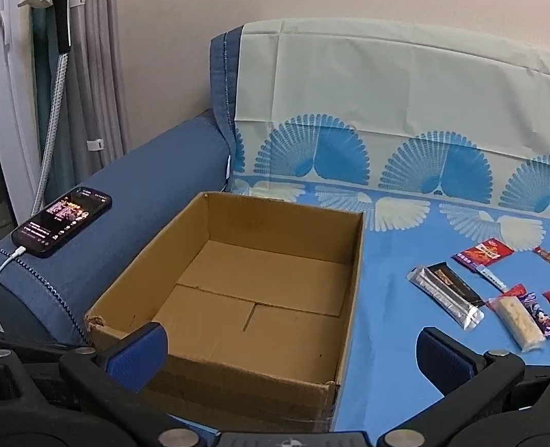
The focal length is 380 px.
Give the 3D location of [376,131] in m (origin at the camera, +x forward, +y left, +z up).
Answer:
(0.837, -0.229, 0.209)

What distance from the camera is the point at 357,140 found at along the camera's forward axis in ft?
2.799

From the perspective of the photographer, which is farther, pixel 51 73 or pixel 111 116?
pixel 111 116

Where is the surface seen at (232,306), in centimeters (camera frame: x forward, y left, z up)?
(55.5, 6.4, -12.2)

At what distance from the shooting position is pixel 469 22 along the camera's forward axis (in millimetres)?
797

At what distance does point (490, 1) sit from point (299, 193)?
0.718 m

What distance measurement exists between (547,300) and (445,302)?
0.221m

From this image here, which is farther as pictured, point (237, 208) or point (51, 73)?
point (51, 73)

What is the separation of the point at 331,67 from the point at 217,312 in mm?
596

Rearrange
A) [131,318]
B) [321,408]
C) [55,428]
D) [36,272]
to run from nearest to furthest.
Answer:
1. [55,428]
2. [321,408]
3. [36,272]
4. [131,318]

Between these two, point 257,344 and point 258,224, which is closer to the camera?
point 257,344

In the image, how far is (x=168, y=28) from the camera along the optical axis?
3.412 feet

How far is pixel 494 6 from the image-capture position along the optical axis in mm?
753

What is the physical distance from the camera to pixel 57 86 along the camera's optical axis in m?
0.796

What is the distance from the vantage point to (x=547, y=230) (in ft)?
2.462

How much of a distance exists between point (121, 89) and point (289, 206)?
0.863 meters

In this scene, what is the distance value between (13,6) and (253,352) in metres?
1.197

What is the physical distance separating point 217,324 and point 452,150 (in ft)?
2.104

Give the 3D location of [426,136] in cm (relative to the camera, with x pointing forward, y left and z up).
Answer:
(81.0, -34.2, 20.1)

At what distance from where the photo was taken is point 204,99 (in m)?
1.121

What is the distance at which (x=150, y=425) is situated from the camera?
60 millimetres

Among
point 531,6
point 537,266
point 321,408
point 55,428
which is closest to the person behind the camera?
point 55,428

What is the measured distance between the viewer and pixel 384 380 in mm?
465
